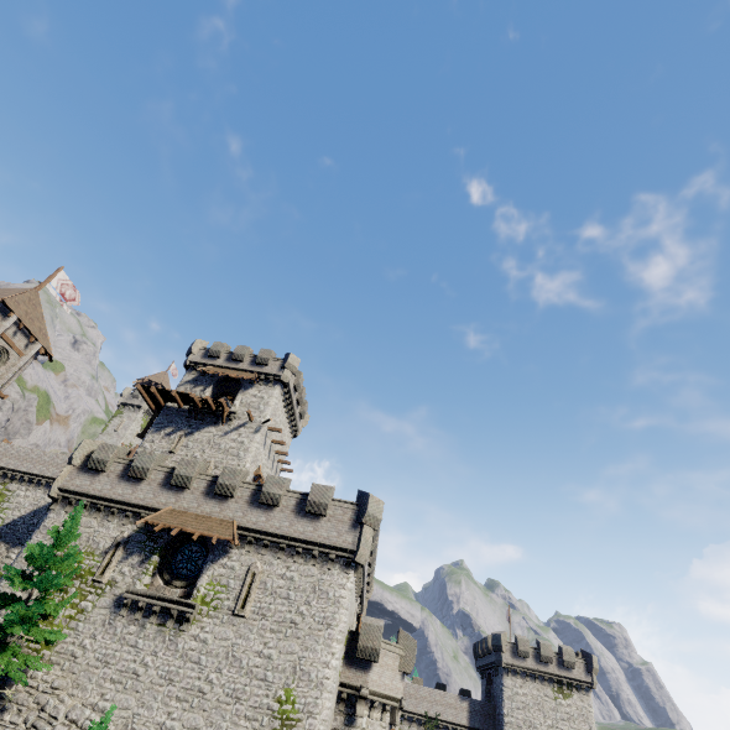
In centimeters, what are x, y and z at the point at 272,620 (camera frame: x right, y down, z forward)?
(-498, 1373, 2066)

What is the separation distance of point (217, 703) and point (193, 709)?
1091 mm

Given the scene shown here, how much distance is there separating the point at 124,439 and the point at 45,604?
56.8 meters

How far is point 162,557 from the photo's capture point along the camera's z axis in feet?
75.4

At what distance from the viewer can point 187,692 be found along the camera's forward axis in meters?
18.6

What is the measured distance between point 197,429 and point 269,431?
6.26 meters

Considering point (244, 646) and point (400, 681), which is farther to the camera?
point (400, 681)

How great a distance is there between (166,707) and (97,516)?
453 inches

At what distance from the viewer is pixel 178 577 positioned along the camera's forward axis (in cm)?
2269

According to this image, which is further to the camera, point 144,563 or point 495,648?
point 495,648

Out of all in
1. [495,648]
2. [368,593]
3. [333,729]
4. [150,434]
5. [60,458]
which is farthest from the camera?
[495,648]

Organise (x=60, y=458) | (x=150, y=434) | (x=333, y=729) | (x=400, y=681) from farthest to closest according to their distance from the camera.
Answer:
(x=60, y=458), (x=150, y=434), (x=400, y=681), (x=333, y=729)

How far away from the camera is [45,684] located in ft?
60.1

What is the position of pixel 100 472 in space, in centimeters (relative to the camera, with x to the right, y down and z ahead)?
(-1760, 720, 2569)

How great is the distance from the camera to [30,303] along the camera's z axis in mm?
36228

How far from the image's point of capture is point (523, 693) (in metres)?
43.6

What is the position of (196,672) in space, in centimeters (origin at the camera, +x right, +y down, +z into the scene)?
(-846, 1539, 1910)

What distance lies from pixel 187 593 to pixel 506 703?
1631 inches

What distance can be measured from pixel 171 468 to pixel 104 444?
5.05 metres

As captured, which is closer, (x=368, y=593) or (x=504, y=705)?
(x=368, y=593)

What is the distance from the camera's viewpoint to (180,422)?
115 ft

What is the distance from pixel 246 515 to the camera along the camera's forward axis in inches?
944

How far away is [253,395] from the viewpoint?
1470 inches
